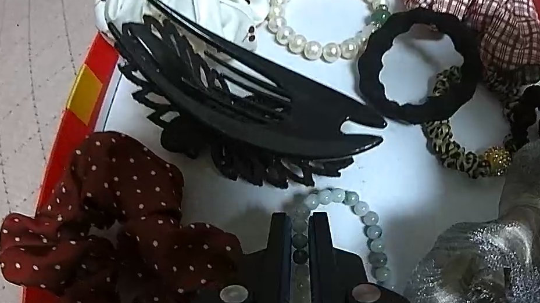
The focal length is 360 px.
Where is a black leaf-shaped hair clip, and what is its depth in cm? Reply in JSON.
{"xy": [268, 123], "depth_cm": 12.6}
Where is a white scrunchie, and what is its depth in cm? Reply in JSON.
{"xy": [226, 3], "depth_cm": 15.4}
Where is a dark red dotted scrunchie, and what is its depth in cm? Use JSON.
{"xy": [156, 265], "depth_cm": 10.3}
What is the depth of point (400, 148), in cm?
15.3
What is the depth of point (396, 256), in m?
0.132
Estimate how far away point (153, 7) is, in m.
0.131
